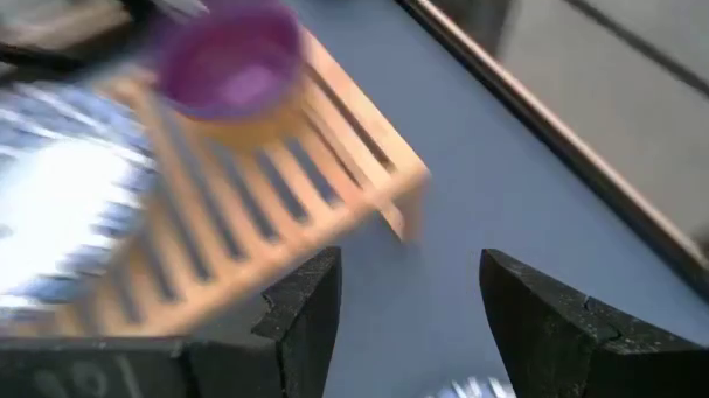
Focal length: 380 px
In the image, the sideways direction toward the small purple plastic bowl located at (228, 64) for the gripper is left.
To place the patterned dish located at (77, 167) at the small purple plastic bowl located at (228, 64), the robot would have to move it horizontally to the right in the image.
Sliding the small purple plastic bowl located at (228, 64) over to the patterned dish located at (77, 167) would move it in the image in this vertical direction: down.
